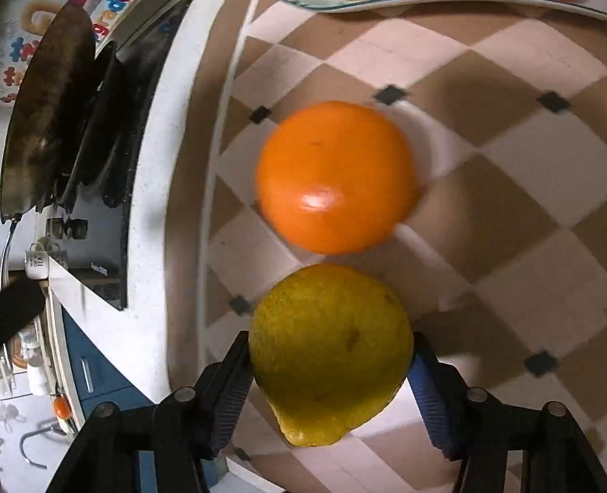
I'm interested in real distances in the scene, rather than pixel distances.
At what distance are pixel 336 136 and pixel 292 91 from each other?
0.298 feet

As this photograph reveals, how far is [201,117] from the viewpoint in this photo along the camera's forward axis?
0.205 m

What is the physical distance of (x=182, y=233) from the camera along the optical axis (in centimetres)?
20.8

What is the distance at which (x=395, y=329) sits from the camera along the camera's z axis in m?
0.090

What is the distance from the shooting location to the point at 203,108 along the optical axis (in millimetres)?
204

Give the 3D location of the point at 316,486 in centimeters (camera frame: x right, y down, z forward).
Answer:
(0.4, 15.6, 14.3)

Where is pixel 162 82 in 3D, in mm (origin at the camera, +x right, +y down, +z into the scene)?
(-156, -178, 254)

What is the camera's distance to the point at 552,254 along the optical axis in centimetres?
8.7

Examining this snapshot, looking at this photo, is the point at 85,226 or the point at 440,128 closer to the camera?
the point at 440,128

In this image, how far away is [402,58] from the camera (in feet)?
0.406

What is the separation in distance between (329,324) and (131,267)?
251 mm

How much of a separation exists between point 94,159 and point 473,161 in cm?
38.7

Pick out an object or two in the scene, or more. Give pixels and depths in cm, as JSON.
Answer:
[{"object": "checkered mat", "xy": [520, 187], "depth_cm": 9.6}, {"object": "yellow lemon", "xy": [332, 352], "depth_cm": 8.3}]

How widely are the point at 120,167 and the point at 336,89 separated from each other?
0.261 metres

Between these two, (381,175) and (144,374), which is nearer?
(381,175)

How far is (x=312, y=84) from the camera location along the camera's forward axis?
5.98 inches

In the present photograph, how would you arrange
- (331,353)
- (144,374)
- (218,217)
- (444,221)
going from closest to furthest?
(331,353)
(444,221)
(218,217)
(144,374)

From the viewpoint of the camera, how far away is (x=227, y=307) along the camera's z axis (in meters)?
0.180
